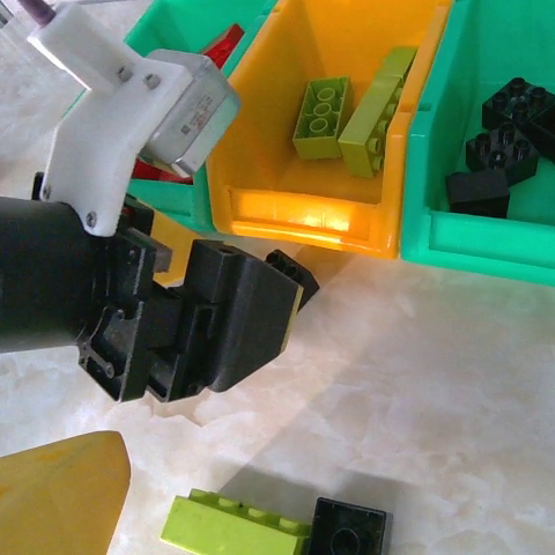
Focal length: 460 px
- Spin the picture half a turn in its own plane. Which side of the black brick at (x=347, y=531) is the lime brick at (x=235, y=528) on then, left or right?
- Right
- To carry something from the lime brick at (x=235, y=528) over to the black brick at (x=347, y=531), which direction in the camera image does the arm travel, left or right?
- Right
